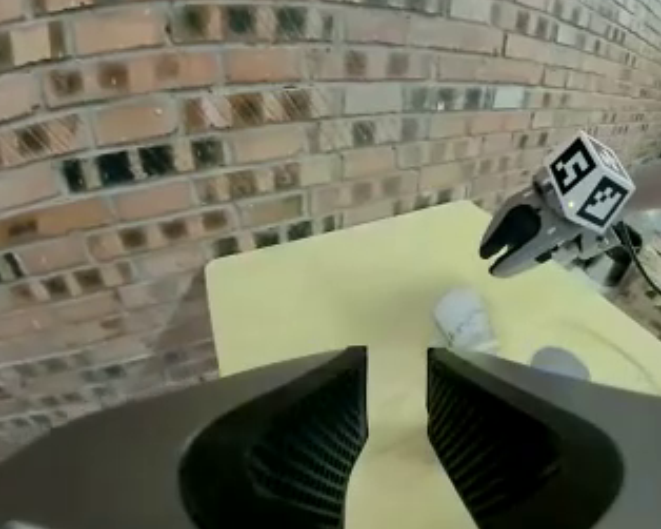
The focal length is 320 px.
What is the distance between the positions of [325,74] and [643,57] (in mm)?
1363

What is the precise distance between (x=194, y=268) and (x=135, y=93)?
30.5 centimetres

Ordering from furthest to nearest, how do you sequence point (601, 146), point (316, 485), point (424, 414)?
point (424, 414) > point (601, 146) > point (316, 485)

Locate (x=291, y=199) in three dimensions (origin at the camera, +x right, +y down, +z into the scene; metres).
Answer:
(-0.070, -0.112, 0.552)

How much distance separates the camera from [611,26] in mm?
551

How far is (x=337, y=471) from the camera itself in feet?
0.330

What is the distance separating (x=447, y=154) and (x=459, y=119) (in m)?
0.084

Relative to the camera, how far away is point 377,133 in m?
0.530

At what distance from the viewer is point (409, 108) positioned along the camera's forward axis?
0.519 metres

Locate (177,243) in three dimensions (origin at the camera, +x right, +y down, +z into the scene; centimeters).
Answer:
(-25.4, -2.8, 52.2)

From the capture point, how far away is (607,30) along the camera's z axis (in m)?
0.555

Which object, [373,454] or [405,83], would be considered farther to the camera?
[405,83]

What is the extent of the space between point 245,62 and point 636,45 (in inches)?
53.67

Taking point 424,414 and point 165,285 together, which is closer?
point 424,414

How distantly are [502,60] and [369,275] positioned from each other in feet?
1.744

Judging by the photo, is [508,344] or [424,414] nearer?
[424,414]

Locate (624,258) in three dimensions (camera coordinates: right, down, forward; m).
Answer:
(1.530, 0.043, 1.265)

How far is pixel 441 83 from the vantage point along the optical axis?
50.5cm

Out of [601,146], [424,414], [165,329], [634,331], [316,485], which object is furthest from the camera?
[165,329]

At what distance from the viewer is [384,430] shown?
35.0 centimetres

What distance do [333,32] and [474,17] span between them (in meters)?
0.292

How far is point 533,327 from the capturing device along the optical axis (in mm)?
435

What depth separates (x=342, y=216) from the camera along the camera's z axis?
621 millimetres
